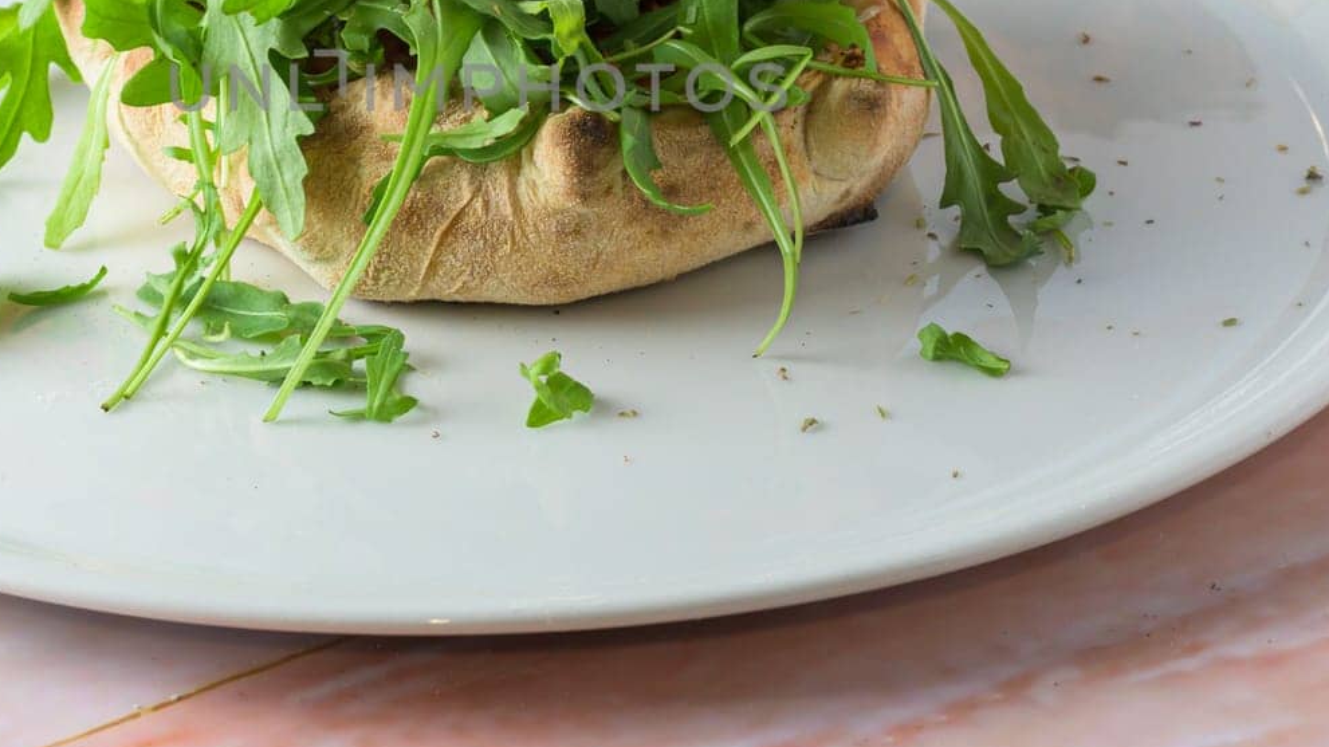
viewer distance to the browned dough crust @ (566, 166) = 548 mm
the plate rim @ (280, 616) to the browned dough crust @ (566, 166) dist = 99 mm
